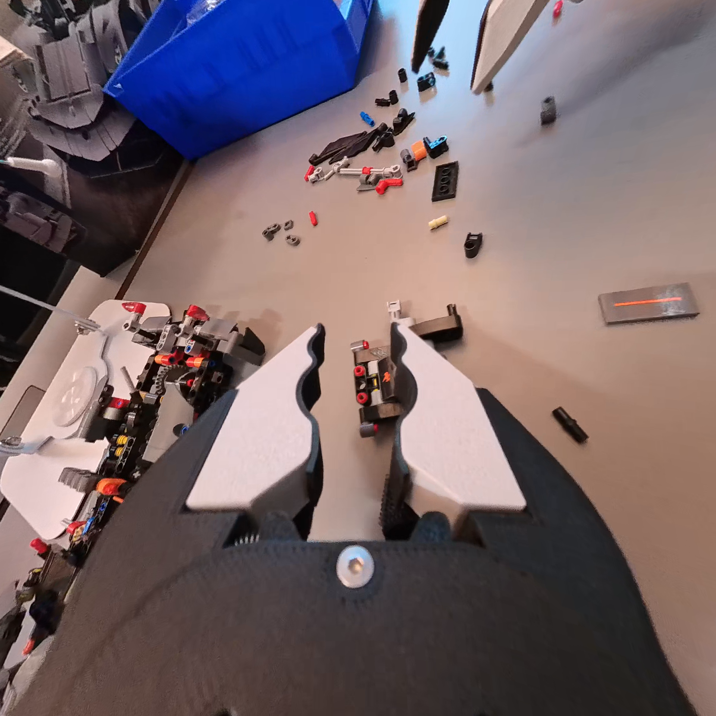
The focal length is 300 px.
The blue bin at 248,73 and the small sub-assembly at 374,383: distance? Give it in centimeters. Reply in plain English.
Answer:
The vector from the blue bin at 248,73 to the small sub-assembly at 374,383 has a length of 36.2 centimeters.
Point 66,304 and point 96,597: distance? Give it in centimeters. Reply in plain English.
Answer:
The vector from point 66,304 to point 96,597 has a length of 54.5 centimeters.
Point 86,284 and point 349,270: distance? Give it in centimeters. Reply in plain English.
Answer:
The vector from point 86,284 to point 349,270 has a length of 42.8 centimeters.
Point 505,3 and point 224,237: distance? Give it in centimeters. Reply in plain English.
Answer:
The vector from point 505,3 to point 224,237 has a length of 28.1 centimeters.
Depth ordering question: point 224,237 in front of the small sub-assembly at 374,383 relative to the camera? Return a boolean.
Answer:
False
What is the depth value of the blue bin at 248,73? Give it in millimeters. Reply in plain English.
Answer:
The camera sees the blue bin at 248,73 at a depth of 312 millimeters.
